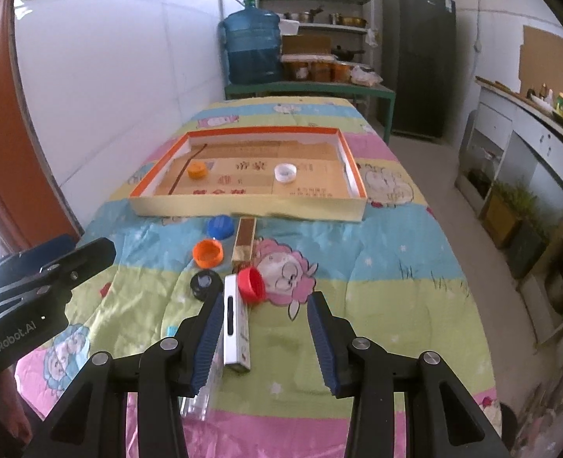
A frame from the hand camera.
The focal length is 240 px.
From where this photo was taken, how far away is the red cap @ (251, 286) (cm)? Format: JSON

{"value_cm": 19}

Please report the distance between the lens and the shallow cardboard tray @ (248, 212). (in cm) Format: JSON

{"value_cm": 28}

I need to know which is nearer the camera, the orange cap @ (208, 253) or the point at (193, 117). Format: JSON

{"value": "orange cap @ (208, 253)"}

